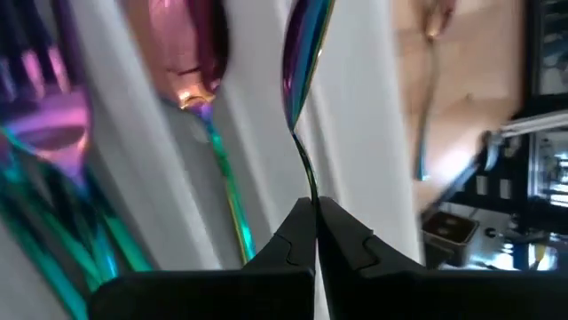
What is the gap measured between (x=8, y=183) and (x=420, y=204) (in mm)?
318

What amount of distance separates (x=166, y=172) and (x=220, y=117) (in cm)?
3.7

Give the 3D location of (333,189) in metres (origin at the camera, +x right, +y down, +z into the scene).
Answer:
(0.034, 0.019, 0.207)

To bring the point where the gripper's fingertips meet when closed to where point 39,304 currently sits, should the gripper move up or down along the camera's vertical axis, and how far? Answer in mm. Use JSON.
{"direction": "down", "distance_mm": 31}

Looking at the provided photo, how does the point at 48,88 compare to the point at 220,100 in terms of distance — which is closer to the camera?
the point at 48,88

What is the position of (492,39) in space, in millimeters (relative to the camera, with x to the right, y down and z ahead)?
(286, -172, 396)

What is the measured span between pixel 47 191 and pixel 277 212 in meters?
0.110

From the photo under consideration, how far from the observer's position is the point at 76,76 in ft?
0.314

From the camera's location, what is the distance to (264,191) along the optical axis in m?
0.166

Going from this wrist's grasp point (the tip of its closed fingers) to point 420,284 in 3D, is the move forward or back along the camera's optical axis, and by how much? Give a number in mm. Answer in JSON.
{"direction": "back", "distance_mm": 72}

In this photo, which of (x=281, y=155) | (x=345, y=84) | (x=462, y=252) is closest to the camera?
(x=281, y=155)

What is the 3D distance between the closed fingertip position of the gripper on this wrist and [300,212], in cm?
1.8

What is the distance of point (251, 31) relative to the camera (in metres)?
0.147

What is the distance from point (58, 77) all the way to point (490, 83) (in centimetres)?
49.8

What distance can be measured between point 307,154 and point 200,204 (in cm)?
7.3

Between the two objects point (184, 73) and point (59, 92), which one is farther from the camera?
point (184, 73)

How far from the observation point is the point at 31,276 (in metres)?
0.100

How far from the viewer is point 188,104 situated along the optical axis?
129mm

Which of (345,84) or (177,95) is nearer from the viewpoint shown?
(177,95)

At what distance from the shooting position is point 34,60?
0.088m

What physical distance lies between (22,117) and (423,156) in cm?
30.8

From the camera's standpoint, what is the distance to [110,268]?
0.358 ft

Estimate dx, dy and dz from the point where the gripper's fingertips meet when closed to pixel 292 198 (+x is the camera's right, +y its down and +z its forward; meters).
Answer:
(-0.007, 0.003, 0.069)

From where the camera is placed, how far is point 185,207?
0.136 metres

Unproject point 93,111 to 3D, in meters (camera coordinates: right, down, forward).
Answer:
(-0.073, -0.019, 0.107)

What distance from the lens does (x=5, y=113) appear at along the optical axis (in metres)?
0.084

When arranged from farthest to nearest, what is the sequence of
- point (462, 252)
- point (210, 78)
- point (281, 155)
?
point (462, 252)
point (281, 155)
point (210, 78)
